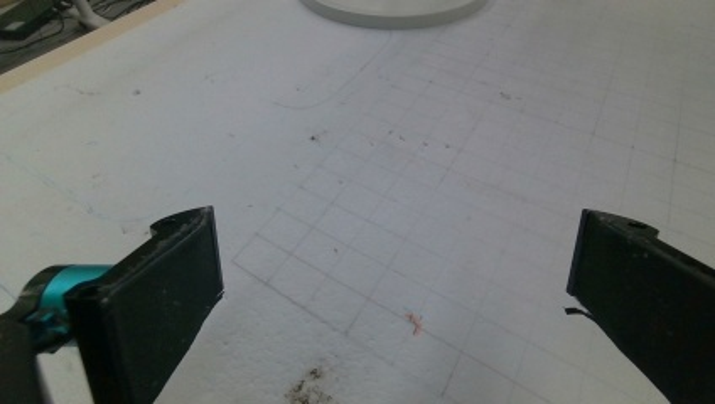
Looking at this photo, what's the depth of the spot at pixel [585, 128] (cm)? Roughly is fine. Looking through the camera, the spot at pixel [585, 128] is about 25 centimetres away.
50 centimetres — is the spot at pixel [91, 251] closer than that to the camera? yes
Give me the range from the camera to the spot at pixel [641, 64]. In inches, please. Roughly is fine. The distance from the camera to the spot at pixel [641, 64] is 12 inches.
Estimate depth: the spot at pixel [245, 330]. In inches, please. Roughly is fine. Measured from the camera, the spot at pixel [245, 330] is 7 inches away.
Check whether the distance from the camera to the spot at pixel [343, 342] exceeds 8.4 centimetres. yes
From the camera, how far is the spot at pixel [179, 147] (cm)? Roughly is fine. The spot at pixel [179, 147] appears at a camera distance of 25 centimetres.
